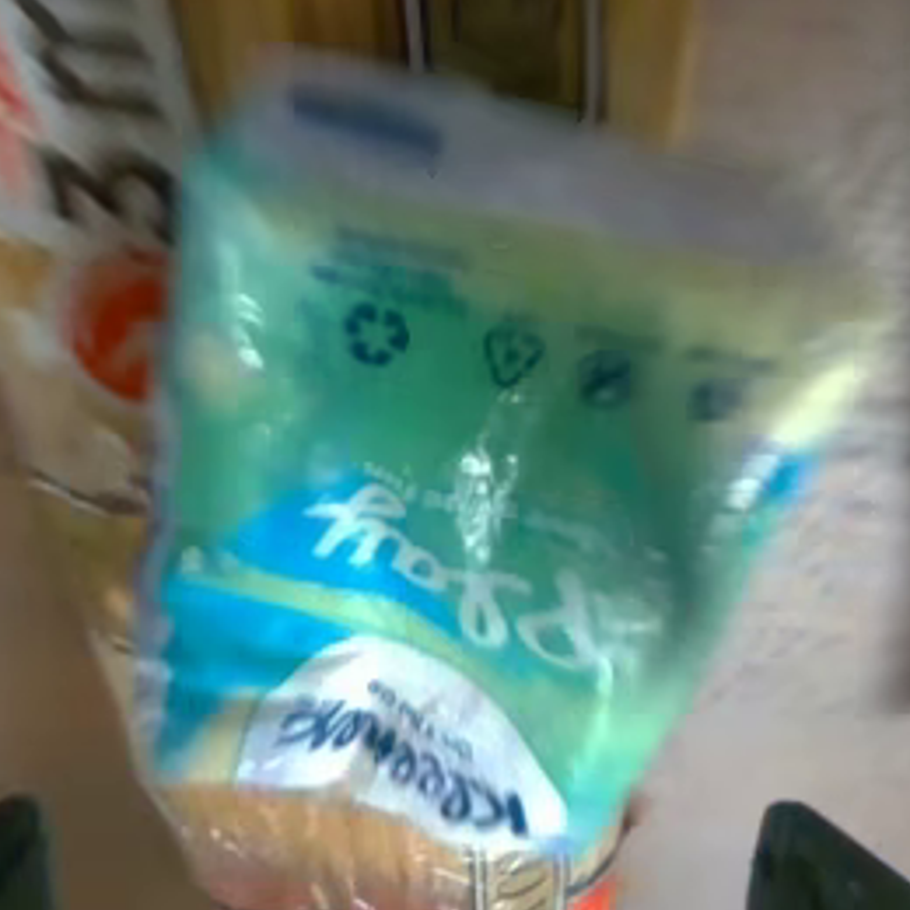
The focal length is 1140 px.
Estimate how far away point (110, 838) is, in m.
0.253
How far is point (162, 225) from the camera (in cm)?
10.4
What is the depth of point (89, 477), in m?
0.132
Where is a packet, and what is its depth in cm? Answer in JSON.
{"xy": [519, 337], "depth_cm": 8.3}
